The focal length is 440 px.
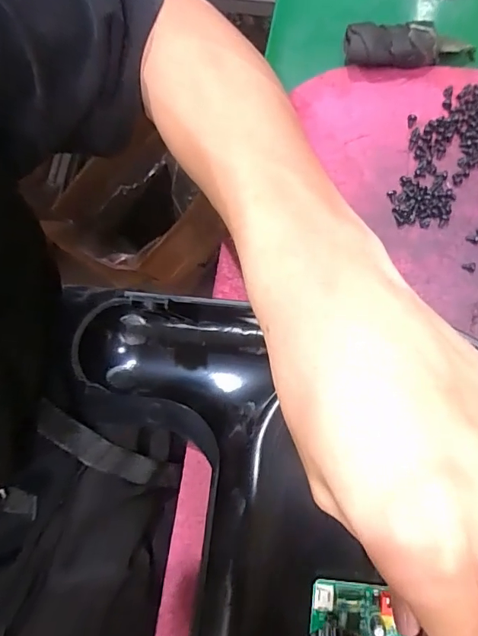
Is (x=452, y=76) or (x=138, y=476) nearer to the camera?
(x=452, y=76)

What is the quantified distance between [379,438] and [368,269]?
0.186 ft

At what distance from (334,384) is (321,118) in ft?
0.560

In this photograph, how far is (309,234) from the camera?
0.146 m

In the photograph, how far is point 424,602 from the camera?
0.349 feet

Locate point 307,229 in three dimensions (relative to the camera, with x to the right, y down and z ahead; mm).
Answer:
(25, -32, 147)

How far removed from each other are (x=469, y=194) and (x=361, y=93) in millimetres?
83

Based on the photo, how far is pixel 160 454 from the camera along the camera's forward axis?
17.09 inches

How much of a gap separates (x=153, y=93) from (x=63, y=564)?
35.8cm

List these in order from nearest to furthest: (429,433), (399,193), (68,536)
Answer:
(429,433) → (399,193) → (68,536)

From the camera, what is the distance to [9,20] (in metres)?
0.210

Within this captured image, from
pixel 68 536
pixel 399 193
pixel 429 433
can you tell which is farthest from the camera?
pixel 68 536

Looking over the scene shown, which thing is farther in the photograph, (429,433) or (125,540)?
(125,540)

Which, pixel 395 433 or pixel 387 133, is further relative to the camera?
pixel 387 133

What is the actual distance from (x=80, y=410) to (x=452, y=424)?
352 mm

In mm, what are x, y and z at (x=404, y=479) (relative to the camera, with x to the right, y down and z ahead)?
(44, 41, 110)

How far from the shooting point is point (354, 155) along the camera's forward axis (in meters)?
0.225

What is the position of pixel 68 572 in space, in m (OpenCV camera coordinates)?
(-0.126, 0.198, 0.385)

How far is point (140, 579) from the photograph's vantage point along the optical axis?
399 mm

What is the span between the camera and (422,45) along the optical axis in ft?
0.693

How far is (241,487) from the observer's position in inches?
8.13

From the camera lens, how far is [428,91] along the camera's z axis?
21.7 centimetres

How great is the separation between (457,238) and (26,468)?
0.373 metres
